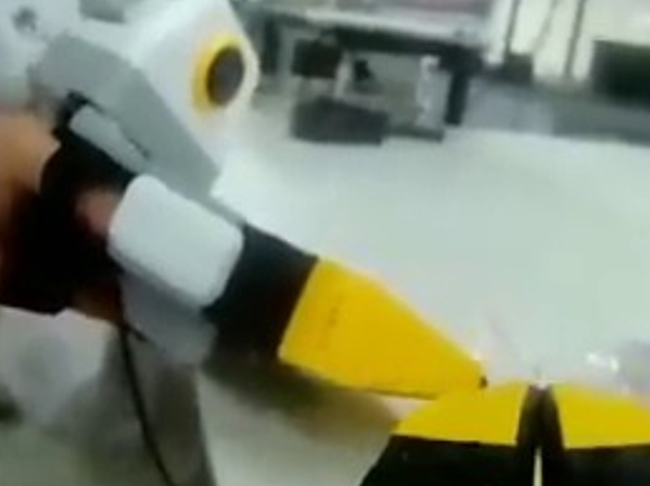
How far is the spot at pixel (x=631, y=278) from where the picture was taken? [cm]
27.3 cm
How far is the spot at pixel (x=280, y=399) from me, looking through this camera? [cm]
16.1 cm
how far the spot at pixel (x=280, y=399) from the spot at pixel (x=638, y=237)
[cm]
30.8 cm
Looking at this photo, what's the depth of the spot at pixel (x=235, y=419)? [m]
0.151 m
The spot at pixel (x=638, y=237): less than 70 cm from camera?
Yes
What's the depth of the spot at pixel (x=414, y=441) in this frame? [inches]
3.7 in
